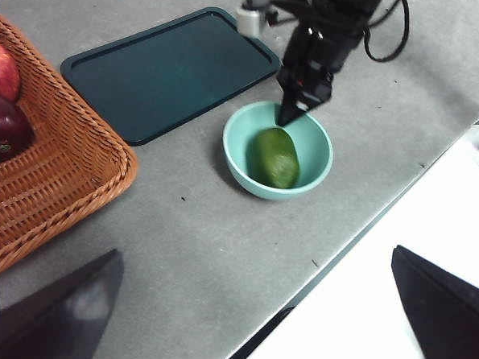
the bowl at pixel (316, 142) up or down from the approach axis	down
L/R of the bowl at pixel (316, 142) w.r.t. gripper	right
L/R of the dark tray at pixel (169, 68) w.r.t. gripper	left
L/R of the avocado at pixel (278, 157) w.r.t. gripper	right
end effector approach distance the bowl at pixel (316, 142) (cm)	31.0
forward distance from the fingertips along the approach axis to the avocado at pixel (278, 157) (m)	0.273
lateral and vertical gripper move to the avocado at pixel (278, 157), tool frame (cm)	right: 2.0; down: 5.6
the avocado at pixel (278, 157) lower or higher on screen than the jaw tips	higher
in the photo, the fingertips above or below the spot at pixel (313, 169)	below
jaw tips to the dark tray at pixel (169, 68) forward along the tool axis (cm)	41.9
